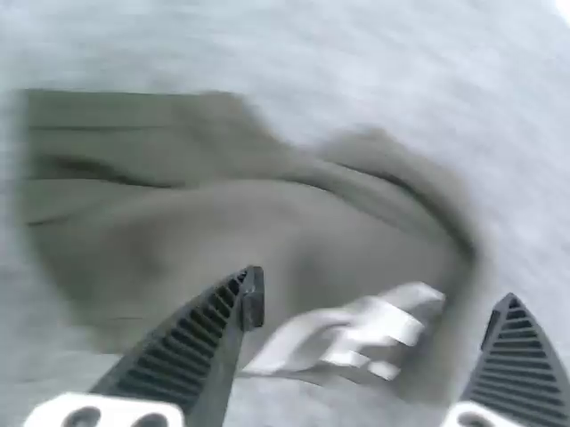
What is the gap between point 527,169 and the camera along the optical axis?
248mm

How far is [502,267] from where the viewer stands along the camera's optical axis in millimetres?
247

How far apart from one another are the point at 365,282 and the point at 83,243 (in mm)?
150

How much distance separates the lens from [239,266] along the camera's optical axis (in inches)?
8.47

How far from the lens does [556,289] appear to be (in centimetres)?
25.5

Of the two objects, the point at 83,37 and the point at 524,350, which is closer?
the point at 524,350

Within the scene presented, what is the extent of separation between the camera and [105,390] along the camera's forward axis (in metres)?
0.078

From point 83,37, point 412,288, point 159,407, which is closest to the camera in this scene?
point 159,407

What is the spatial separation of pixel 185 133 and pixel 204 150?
1.3 centimetres

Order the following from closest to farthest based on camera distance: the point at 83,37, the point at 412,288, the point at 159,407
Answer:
the point at 159,407 < the point at 83,37 < the point at 412,288

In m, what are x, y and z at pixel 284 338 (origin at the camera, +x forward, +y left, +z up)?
(0.222, 0.005, -0.069)

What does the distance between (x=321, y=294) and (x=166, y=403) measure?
0.153m

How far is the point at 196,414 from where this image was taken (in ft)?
0.257

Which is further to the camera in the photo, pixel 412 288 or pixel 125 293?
pixel 412 288

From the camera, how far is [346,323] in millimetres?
229

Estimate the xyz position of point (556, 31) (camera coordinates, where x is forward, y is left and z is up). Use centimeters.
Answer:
(24.9, -16.3, 11.4)

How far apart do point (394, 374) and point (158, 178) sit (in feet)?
0.569

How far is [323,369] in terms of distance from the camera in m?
0.227

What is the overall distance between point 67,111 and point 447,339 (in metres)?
0.242

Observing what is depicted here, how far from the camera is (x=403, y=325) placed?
0.236 meters

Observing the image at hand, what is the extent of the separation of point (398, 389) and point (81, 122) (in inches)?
8.88

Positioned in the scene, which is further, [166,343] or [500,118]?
[500,118]

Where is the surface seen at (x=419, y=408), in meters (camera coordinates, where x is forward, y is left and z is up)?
(0.240, -0.075, -0.116)
